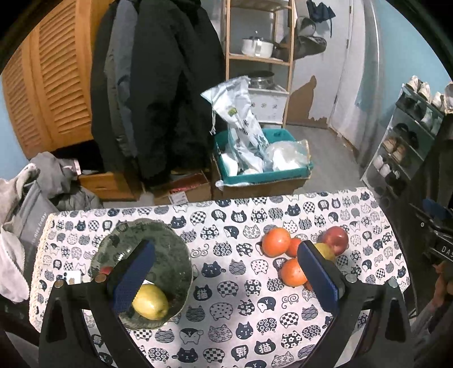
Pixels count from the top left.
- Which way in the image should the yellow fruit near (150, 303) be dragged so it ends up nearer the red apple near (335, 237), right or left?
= right
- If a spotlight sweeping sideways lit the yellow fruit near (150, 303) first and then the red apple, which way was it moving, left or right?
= right
